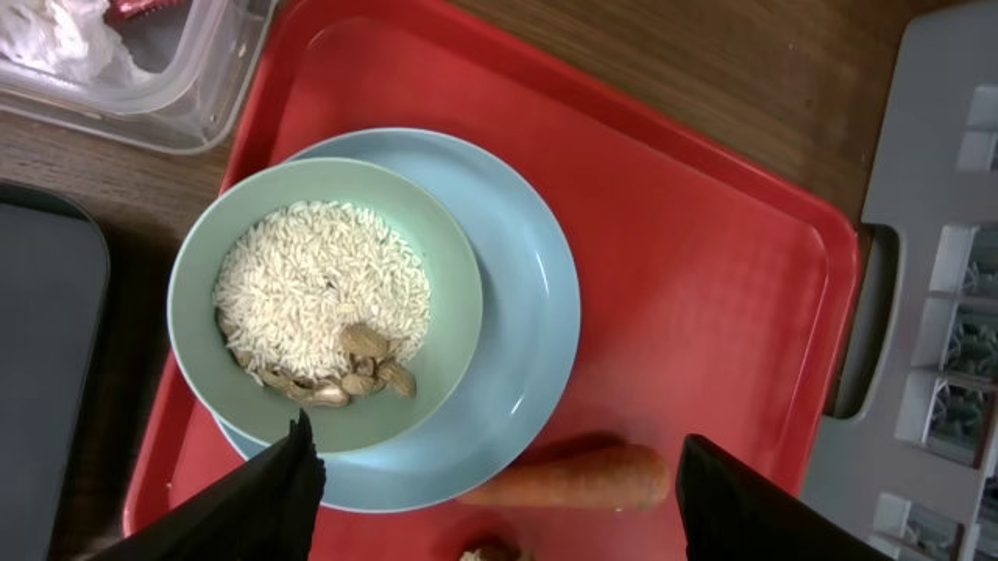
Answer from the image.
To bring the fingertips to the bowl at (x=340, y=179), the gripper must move 0.07 meters to the left, 0.02 meters up and 0.14 meters forward.
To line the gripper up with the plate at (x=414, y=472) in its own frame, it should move 0.04 meters to the left and 0.13 meters down.
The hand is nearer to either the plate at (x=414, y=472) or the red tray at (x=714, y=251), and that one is the plate.
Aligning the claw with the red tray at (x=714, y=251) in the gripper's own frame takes 0.14 meters to the right and 0.06 meters down.
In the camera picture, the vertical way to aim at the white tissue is up.
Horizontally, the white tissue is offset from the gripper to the left.
